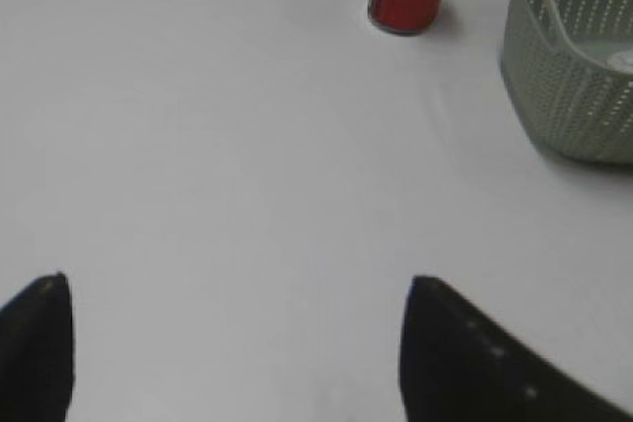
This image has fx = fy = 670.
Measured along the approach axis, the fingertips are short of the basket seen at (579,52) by 30.2 centimetres.
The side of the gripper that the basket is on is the right.
